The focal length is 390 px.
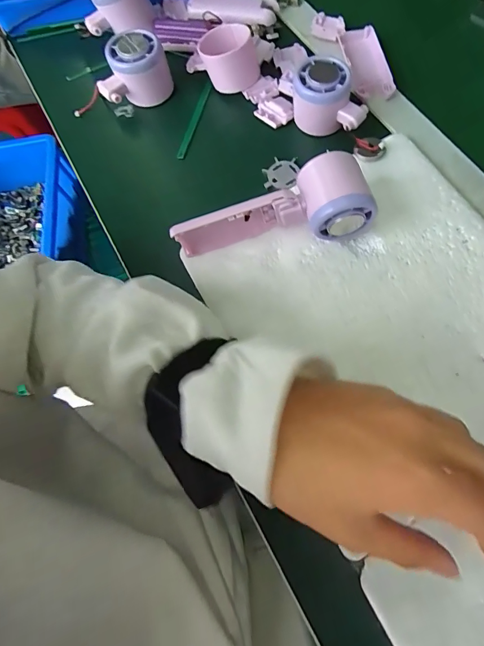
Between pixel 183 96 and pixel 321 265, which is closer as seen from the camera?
pixel 321 265

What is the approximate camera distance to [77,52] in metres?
0.452

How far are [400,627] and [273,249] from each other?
272mm

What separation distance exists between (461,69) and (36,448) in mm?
1107

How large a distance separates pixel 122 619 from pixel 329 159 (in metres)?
0.336

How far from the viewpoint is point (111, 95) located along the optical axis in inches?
15.05

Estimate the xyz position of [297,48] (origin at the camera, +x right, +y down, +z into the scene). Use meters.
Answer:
(0.064, -0.316, 0.397)

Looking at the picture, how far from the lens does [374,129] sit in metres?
0.353

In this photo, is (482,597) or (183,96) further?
(183,96)

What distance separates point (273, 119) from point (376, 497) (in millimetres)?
357

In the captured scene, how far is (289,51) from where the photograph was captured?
1.315 feet

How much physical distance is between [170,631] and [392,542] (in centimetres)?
17.4

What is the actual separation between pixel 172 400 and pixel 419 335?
0.645 ft

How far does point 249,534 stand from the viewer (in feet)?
1.404

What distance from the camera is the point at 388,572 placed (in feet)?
0.900

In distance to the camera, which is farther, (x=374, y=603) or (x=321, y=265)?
(x=321, y=265)

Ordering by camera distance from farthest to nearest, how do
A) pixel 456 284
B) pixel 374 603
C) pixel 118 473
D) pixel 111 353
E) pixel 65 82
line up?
pixel 65 82 → pixel 118 473 → pixel 456 284 → pixel 374 603 → pixel 111 353

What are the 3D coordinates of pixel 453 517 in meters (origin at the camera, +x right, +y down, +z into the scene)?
(0.102, 0.089, 0.192)

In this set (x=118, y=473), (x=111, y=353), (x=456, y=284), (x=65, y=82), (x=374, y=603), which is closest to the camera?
(x=111, y=353)

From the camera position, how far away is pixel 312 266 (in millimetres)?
331

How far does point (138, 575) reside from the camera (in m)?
0.286

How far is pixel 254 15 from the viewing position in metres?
0.411

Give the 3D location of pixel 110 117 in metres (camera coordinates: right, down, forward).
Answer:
(-0.142, -0.233, 0.419)
